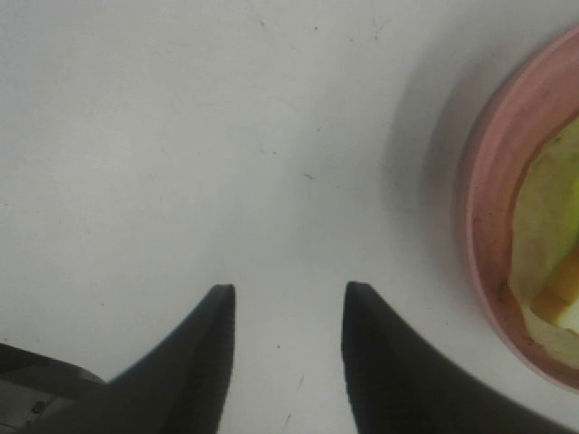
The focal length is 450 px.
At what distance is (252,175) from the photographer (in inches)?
9.57

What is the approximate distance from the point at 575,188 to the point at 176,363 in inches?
8.89

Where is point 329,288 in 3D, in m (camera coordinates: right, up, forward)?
(0.023, -0.050, 0.256)

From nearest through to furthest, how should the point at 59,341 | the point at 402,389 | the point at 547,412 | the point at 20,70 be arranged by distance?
the point at 402,389 → the point at 20,70 → the point at 59,341 → the point at 547,412

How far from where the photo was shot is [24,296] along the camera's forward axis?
23.8cm

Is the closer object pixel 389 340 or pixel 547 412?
pixel 389 340

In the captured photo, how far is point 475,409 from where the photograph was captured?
0.07 metres

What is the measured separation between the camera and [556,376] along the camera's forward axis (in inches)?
9.97

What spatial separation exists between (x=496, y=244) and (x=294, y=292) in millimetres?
116

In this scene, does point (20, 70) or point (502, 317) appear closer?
point (20, 70)

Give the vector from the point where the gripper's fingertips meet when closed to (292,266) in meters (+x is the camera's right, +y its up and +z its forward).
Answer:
(0.002, -0.006, 0.132)

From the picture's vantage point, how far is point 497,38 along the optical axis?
0.25m

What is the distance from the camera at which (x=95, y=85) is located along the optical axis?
228 mm

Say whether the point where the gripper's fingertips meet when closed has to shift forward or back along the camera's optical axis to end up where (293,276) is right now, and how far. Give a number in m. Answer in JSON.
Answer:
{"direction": "forward", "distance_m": 0.132}

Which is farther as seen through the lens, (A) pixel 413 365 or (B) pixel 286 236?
(B) pixel 286 236

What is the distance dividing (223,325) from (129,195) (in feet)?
0.51

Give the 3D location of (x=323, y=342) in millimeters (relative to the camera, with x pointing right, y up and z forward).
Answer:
(19, -81, 259)

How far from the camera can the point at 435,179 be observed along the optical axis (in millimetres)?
255

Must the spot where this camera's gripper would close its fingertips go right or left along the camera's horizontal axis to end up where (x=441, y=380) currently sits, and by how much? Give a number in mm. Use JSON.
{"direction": "right", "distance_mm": 25}

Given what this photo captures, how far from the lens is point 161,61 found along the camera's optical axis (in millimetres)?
231

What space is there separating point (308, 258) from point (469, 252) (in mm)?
88

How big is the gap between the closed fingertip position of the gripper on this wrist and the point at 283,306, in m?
0.14

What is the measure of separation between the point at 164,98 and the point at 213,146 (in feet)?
0.11

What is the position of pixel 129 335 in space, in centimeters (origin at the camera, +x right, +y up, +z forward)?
(-8.7, -7.4, 24.7)

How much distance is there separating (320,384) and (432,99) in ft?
0.57

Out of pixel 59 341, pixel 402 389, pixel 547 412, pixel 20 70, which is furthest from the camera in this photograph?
pixel 547 412

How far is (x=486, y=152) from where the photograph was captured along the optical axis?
0.810 ft
